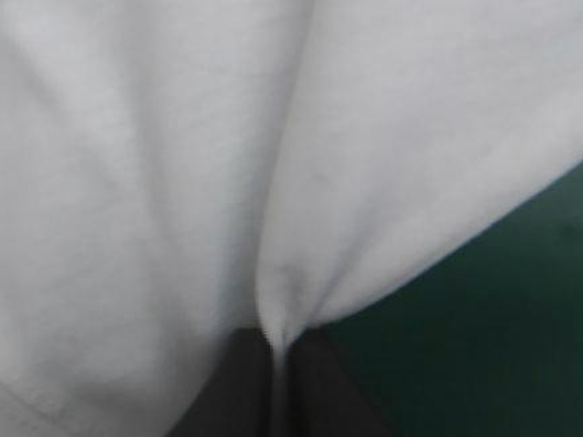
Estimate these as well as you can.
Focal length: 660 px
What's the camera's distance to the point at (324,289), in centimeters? 10.5 centimeters
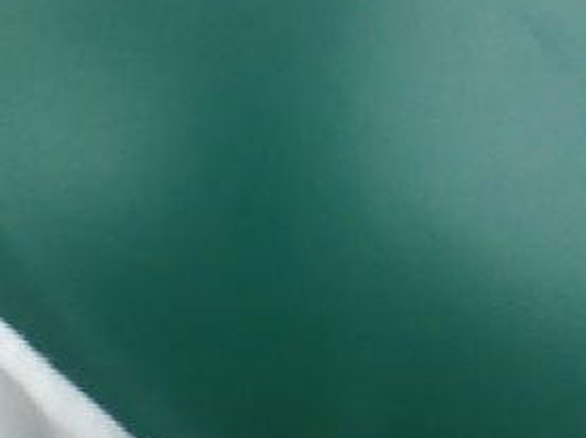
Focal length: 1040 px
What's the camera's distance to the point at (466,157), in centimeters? 11.0 centimeters
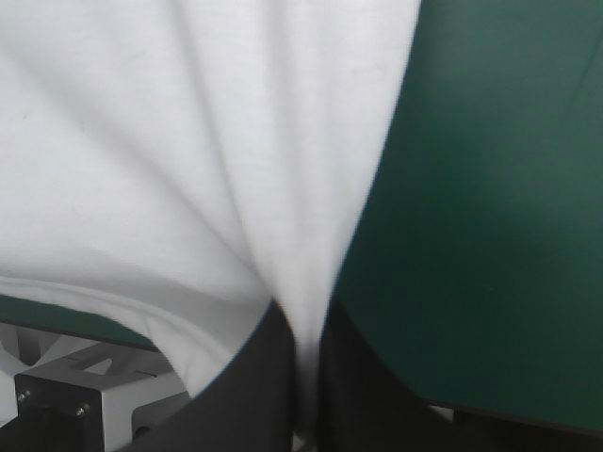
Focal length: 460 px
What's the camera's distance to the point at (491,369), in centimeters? 16.8 centimeters
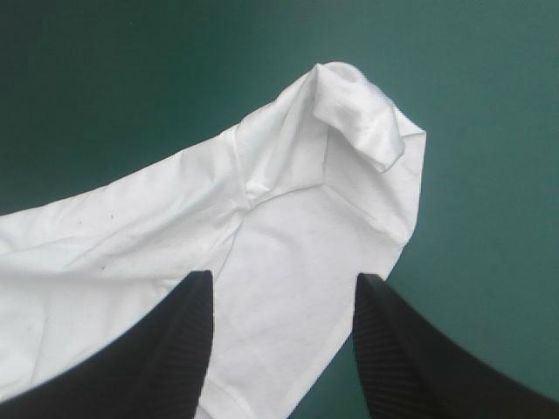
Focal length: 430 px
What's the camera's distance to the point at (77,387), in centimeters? 6.6 centimeters
